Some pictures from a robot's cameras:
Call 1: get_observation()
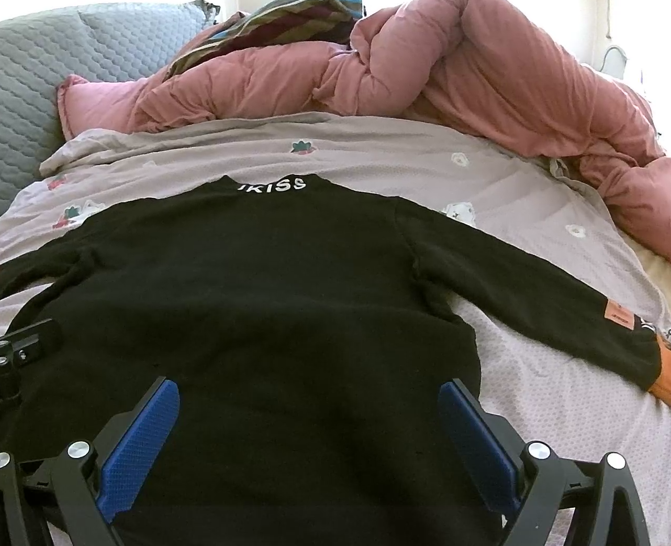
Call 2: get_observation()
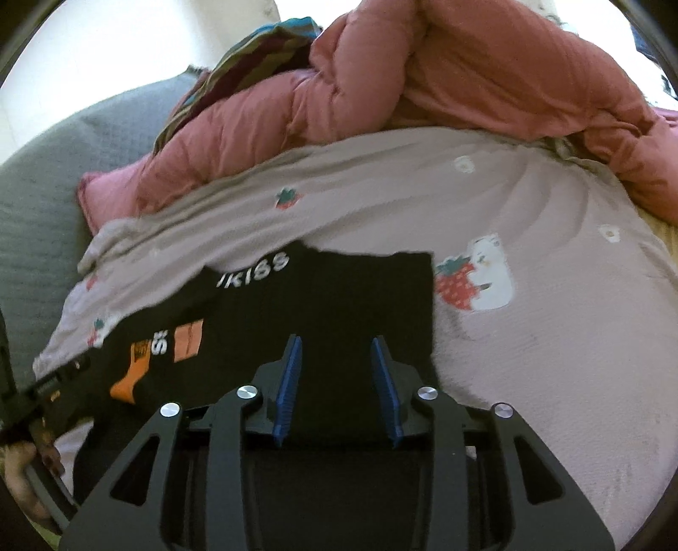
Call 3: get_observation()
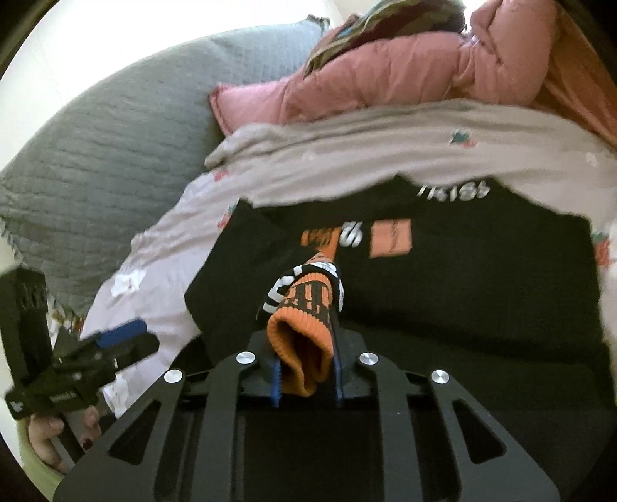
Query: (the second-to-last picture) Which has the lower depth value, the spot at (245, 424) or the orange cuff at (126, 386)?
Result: spot at (245, 424)
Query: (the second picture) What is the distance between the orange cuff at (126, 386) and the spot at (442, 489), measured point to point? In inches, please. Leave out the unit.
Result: 12.6
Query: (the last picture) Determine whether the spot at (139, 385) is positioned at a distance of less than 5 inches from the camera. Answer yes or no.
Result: No.
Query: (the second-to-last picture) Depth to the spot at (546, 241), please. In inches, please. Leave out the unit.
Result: 8.3
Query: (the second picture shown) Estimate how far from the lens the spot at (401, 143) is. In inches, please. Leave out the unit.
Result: 15.7
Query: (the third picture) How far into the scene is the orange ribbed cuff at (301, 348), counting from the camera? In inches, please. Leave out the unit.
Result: 3.7
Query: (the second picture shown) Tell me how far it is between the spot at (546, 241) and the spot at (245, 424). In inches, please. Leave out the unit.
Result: 11.9
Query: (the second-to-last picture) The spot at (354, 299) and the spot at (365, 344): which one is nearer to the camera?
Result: spot at (365, 344)
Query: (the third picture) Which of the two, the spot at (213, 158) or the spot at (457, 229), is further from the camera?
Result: spot at (213, 158)
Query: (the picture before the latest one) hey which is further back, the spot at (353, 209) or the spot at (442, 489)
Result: spot at (353, 209)
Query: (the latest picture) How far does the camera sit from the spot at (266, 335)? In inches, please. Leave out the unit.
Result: 3.7
